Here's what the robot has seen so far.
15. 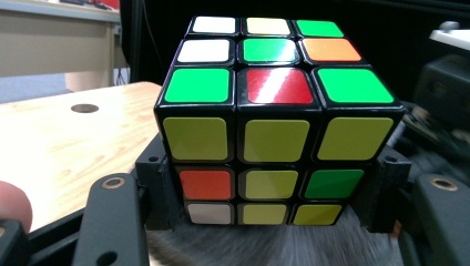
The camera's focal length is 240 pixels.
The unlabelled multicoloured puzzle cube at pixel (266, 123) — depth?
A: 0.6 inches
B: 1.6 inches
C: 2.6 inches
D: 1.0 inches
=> C
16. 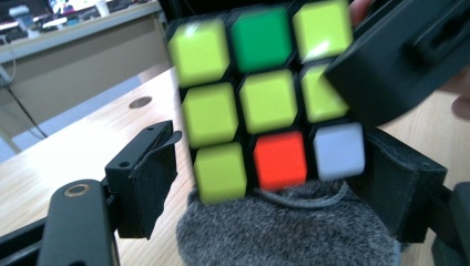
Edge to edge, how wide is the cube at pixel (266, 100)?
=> 0.6 inches
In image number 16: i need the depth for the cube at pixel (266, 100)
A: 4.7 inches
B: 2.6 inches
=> B
